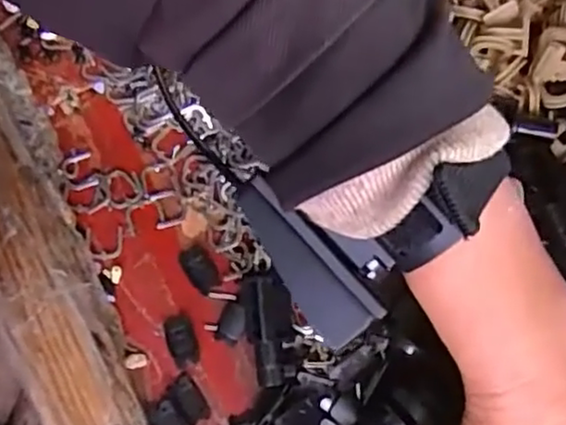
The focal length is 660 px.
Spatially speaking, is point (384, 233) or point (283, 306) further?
point (283, 306)

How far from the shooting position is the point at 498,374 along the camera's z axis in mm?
223

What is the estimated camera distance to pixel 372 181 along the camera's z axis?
19.6 centimetres

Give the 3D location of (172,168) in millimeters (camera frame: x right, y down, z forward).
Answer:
(-58, -23, 356)

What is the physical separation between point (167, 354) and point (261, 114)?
0.172 m

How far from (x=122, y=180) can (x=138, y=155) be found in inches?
0.63

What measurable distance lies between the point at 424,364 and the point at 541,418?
0.258 ft

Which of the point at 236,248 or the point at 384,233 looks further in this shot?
the point at 236,248

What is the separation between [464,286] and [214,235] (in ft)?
0.533

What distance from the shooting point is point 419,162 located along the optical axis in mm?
191

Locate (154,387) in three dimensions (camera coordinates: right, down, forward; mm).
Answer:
(-62, 85, 329)

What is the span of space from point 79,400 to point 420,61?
0.740 ft

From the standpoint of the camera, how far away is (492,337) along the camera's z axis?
21.8 centimetres

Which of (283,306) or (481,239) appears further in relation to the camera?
(283,306)

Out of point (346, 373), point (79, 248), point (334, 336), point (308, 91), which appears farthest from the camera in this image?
point (79, 248)

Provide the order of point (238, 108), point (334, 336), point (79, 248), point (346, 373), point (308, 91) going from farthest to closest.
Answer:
point (79, 248) → point (346, 373) → point (334, 336) → point (238, 108) → point (308, 91)

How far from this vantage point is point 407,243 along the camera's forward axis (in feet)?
0.687

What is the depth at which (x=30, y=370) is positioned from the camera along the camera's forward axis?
0.320 m

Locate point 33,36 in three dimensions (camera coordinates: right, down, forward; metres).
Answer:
(-0.137, -0.097, 0.382)

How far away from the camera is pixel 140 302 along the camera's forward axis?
341 millimetres

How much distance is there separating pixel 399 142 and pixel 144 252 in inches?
7.60

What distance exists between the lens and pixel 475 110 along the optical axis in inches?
7.93

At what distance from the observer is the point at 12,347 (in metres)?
0.323
